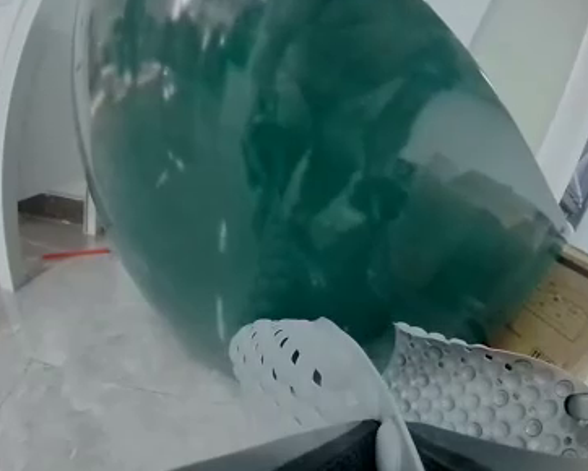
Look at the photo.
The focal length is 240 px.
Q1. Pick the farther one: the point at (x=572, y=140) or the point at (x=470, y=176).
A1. Of the point at (x=572, y=140) and the point at (x=470, y=176), the one farther from the camera is the point at (x=572, y=140).

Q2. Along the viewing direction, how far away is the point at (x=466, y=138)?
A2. The depth at the point at (x=466, y=138) is 0.249 m.

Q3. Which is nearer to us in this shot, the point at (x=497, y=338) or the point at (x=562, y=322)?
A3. The point at (x=497, y=338) and the point at (x=562, y=322) differ in depth, and the closer of them is the point at (x=562, y=322).

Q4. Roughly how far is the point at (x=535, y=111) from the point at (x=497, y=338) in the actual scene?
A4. The Euclidean distance from the point at (x=535, y=111) to the point at (x=497, y=338) measures 1.312 m.

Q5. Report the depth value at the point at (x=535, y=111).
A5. The point at (x=535, y=111) has a depth from the camera of 0.944 m.

